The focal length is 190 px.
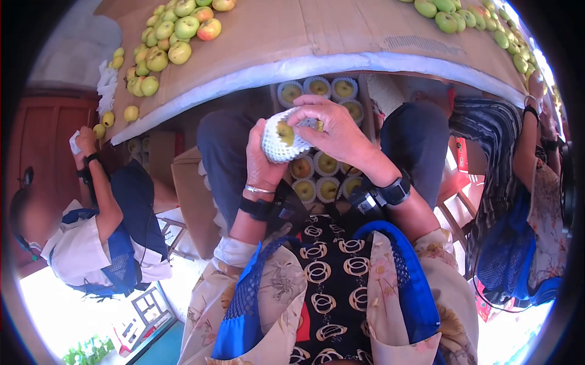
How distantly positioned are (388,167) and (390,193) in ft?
0.122

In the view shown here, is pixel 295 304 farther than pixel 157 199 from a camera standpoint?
No

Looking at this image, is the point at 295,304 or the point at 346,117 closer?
the point at 295,304

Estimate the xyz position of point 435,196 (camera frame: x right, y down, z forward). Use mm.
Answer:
(261, 13, 262)

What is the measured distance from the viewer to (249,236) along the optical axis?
0.306 meters

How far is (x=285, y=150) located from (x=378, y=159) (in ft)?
0.415

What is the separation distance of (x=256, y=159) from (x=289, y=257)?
0.507 ft

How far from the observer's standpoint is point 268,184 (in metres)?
0.301

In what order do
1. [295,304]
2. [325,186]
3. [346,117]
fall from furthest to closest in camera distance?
[325,186], [346,117], [295,304]

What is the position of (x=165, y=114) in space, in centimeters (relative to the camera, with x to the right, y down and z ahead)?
(-33.3, -19.9, 38.6)

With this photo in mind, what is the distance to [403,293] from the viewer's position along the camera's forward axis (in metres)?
0.150

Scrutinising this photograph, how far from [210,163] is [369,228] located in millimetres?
287

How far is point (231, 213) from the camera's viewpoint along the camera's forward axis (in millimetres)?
347

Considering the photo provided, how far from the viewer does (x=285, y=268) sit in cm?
23.9

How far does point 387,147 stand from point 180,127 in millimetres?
824

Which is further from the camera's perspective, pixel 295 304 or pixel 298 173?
pixel 298 173

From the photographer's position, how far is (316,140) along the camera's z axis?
24.3 cm

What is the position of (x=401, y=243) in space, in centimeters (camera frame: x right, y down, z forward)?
(13.3, 6.5, 19.0)

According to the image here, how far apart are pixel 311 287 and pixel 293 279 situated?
2.7cm

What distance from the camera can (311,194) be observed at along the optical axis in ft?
1.946

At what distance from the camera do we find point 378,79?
0.631 metres

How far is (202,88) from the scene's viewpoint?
0.351m

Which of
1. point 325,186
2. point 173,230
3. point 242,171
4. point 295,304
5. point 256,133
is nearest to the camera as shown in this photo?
point 295,304
